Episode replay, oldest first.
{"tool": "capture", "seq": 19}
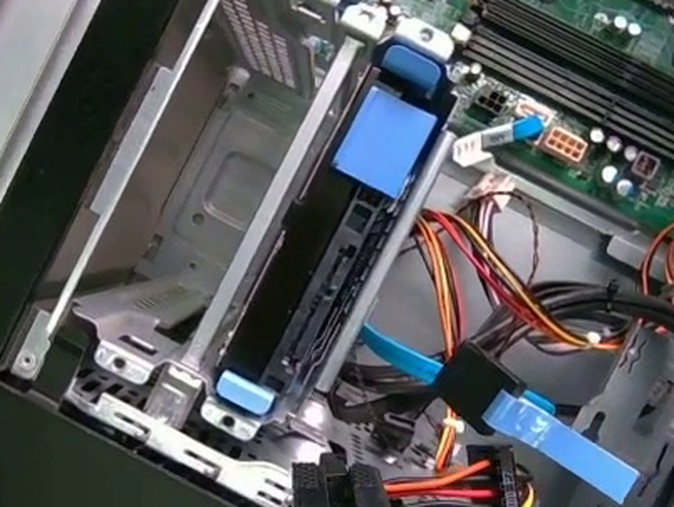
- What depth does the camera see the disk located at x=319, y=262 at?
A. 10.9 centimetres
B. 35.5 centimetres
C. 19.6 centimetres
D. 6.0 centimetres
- C
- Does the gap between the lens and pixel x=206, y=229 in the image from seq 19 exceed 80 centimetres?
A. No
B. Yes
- A
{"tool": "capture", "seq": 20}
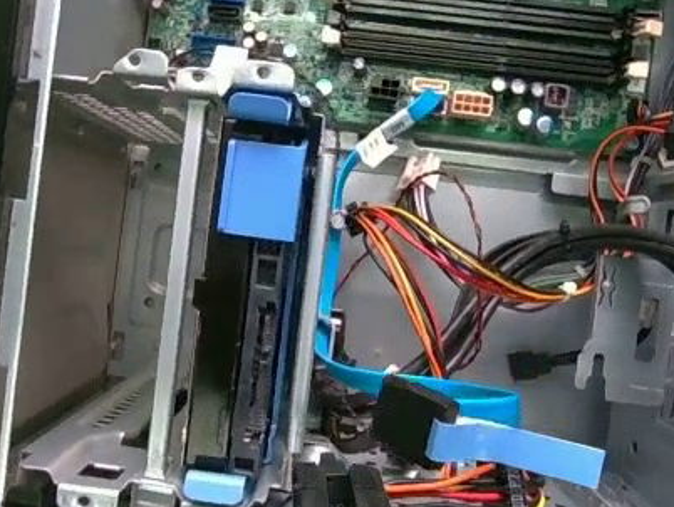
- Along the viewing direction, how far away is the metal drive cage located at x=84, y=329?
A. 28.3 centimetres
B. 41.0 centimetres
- A
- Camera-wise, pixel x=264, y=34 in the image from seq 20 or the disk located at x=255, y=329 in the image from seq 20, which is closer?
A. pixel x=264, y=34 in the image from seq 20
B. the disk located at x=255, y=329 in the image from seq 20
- B
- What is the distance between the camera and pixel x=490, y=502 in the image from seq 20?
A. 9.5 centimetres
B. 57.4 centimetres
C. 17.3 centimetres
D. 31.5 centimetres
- C
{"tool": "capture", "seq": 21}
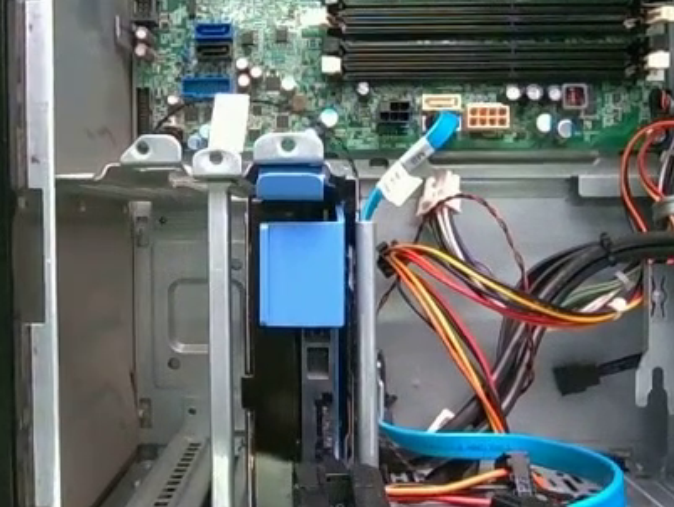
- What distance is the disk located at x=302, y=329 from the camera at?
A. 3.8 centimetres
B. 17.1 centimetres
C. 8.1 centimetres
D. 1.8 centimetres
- B
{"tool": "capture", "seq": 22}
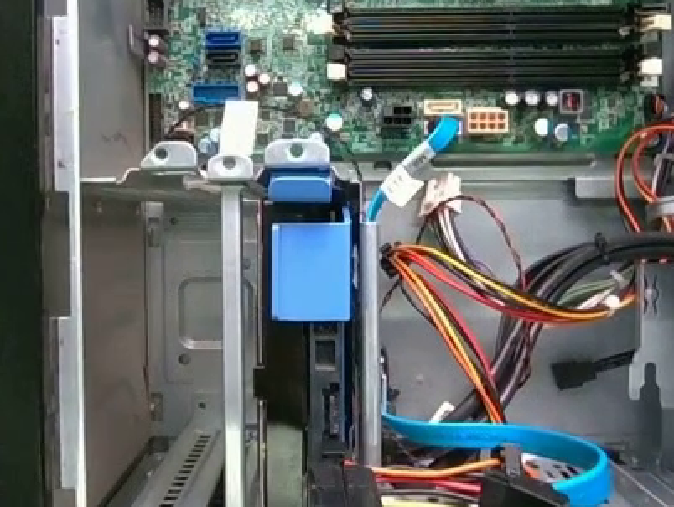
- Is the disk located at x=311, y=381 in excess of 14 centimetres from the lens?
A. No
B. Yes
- B
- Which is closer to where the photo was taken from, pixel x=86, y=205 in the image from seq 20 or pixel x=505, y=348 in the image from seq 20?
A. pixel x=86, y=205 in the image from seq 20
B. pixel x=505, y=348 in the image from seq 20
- A
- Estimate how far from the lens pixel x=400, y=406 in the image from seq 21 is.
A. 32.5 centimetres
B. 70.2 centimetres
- A
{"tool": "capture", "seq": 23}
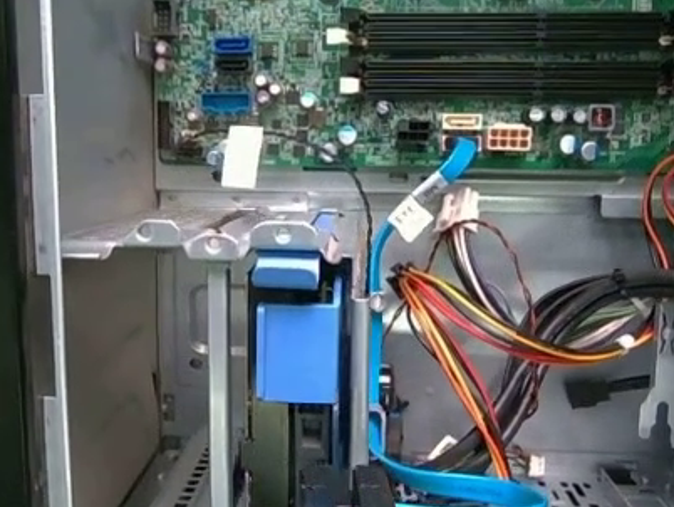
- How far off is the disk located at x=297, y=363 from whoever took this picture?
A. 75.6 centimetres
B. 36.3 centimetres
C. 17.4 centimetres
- C
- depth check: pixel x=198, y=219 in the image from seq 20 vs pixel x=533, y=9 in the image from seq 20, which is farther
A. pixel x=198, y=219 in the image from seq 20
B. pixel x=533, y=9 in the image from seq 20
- B
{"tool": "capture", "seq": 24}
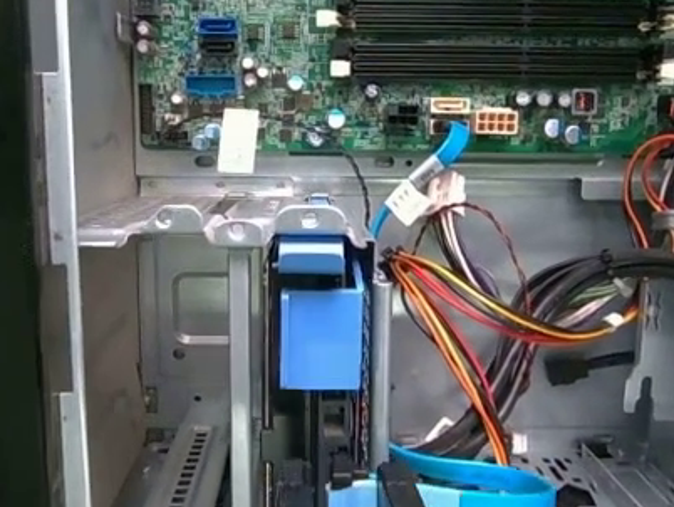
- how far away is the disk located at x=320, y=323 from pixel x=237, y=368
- 2.6 centimetres
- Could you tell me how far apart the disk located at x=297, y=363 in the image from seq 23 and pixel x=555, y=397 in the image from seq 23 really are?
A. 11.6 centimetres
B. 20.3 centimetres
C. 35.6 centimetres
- B
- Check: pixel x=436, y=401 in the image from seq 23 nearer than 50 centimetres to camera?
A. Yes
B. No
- A
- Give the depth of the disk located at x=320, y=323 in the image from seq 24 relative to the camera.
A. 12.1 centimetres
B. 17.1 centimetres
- B
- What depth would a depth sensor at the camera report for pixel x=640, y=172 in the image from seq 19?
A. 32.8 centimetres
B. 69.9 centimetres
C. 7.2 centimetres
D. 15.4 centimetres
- A
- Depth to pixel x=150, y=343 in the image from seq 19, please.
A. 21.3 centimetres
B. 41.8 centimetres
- A
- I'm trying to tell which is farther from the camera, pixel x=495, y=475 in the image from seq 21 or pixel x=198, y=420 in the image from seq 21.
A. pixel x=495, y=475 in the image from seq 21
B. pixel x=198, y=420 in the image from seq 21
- B
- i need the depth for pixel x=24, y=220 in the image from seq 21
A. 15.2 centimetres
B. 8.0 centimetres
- A
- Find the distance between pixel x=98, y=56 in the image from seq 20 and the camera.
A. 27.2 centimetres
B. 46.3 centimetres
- A
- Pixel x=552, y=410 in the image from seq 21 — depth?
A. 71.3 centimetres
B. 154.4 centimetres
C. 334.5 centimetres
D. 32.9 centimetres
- D
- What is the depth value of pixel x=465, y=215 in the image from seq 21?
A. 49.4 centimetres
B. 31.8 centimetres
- B
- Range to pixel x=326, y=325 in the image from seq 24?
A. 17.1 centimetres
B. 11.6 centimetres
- A
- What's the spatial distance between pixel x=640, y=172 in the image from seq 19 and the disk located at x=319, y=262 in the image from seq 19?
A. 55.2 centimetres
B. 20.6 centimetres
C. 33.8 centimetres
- B
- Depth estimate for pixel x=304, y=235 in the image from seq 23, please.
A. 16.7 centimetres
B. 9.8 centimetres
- A
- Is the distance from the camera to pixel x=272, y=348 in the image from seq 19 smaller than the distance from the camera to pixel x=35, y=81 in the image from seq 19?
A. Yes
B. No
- A
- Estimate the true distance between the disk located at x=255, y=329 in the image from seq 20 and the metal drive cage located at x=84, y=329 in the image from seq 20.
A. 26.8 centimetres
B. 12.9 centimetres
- B
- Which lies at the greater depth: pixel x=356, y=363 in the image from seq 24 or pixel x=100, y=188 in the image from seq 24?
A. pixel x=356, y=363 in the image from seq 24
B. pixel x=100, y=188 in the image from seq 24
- B
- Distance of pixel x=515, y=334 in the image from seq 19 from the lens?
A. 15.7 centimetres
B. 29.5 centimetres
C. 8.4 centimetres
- B
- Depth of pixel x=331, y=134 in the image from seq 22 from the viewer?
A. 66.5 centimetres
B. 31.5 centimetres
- B
